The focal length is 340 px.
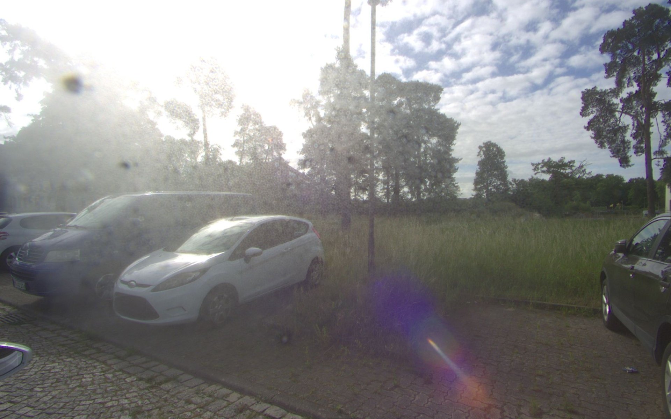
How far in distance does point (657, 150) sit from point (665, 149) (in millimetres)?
661

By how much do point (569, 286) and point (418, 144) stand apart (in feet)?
142

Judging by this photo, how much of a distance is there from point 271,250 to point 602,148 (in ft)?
147

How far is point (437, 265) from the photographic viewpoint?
605cm

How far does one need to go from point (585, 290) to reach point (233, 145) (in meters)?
67.8

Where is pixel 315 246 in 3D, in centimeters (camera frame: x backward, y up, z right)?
(-691, -60, -41)

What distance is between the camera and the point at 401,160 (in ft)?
172

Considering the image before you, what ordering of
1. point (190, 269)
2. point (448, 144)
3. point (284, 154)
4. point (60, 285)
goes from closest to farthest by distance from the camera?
point (190, 269) → point (60, 285) → point (448, 144) → point (284, 154)

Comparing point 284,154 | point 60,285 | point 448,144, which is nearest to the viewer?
point 60,285

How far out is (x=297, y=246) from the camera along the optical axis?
630cm

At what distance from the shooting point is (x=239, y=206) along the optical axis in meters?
8.38

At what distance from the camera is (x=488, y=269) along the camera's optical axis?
23.5ft

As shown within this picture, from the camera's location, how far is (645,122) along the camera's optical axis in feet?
117

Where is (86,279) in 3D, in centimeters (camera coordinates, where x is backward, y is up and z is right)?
(-552, -98, -401)

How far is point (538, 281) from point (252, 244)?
17.5 ft

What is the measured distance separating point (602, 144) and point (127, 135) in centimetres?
4720

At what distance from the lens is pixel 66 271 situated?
5316mm

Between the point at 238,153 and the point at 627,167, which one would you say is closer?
the point at 627,167

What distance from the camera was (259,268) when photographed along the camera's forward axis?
5.39 m

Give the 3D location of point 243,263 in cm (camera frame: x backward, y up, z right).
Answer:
(-512, -69, -138)

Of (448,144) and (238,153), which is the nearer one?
(448,144)

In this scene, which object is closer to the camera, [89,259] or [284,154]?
[89,259]

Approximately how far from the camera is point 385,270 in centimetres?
501
